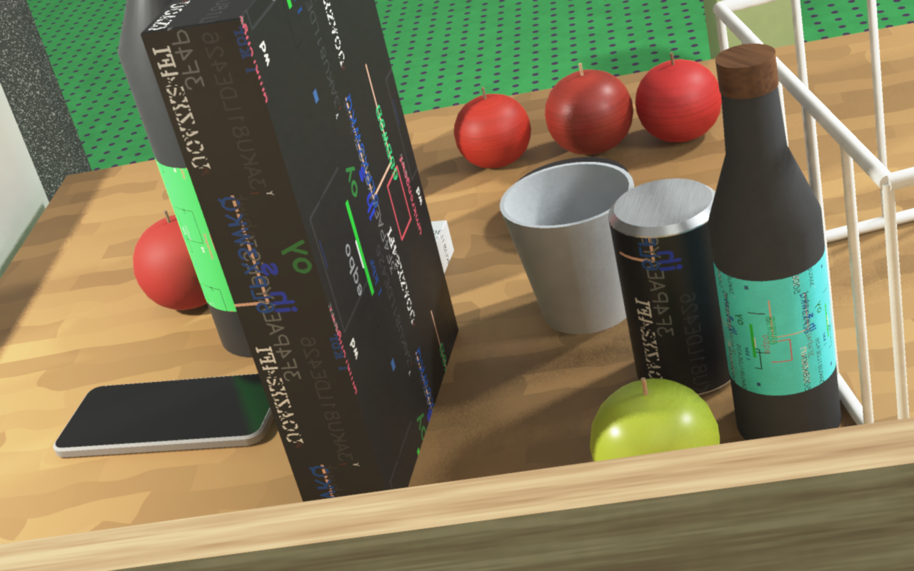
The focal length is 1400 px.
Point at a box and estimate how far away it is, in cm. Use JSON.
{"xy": [314, 225], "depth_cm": 72.8}
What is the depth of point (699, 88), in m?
1.12
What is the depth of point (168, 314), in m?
1.09
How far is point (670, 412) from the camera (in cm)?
74.7
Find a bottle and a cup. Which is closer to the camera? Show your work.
Bottle: pixel (770, 261), depth ≈ 73.1 cm
Cup: pixel (572, 250), depth ≈ 89.9 cm
Comparison: 73.1 < 89.9
Closer to the camera: bottle
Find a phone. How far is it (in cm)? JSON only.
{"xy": [168, 417], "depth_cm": 95.1}
